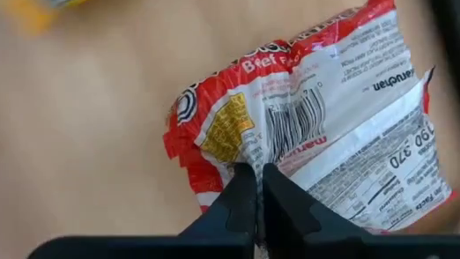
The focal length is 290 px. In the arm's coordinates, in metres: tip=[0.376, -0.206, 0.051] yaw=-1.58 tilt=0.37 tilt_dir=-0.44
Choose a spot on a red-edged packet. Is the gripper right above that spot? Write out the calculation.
Red-edged packet: at (322, 116)
Going straight down, the gripper lands at: (236, 156)
Error right in the picture: about 0.030 m
Error up in the picture: about 0.022 m
Picture right, in the arm's axes = (cos(yaw), sin(yaw)) = (cos(-1.58), sin(-1.58)) = (-0.009, -1.000)
Picture up, in the arm's axes = (-sin(yaw), cos(yaw)) = (1.000, -0.009)
Move = error right * picture right + error up * picture up = 0.030 * (-0.009, -1.000) + 0.022 * (1.000, -0.009) = (0.022, -0.030) m
New position = tip + move = (0.376, -0.206) + (0.022, -0.030) = (0.398, -0.236) m
Length of the move = sqrt(0.022^2 + (-0.030)^2) = 0.037 m
Lined up (within 0.02 m)? 0.037 >= 0.02, so no
